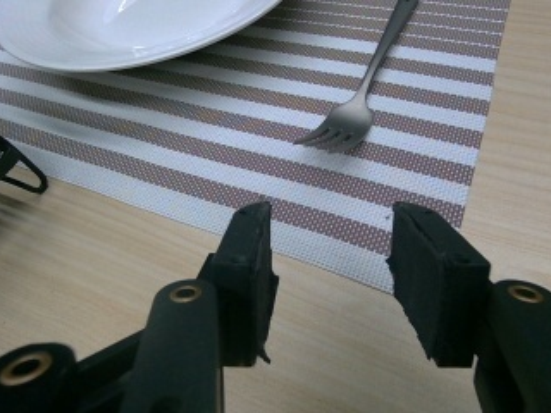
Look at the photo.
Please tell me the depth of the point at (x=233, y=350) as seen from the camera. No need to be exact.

8 centimetres.

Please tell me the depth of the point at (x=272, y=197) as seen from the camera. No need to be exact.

18 centimetres.

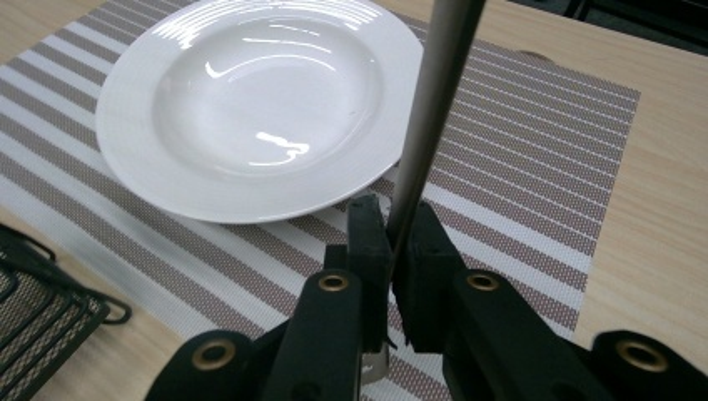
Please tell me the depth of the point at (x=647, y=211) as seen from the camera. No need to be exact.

22 centimetres.

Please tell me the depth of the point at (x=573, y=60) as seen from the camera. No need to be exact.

29 centimetres.

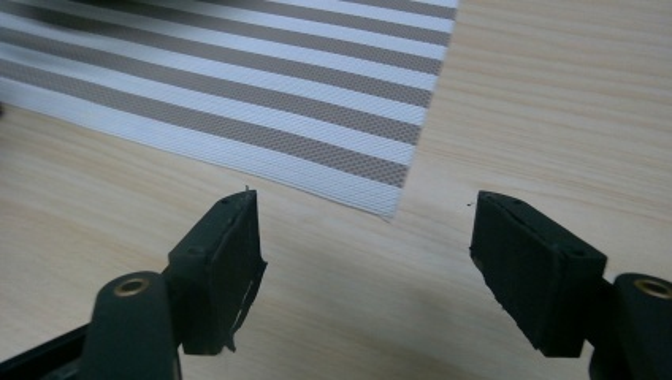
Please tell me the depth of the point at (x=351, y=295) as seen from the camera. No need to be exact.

12 centimetres.

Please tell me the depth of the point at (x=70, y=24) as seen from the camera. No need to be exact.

21 centimetres.

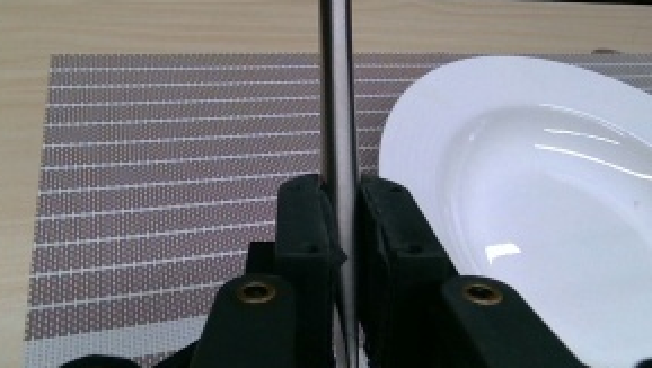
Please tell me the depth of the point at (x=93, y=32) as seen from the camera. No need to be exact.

26 centimetres.

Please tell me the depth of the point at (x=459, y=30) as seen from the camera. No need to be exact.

35 centimetres.

